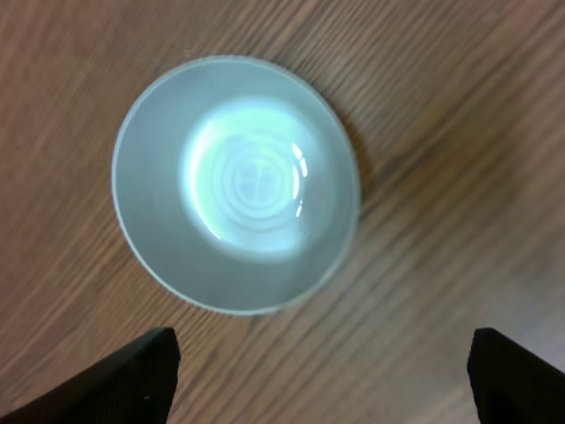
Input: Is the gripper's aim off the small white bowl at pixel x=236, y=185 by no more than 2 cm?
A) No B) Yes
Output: A
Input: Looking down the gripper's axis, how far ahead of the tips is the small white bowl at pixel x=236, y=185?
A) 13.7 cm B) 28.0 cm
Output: A
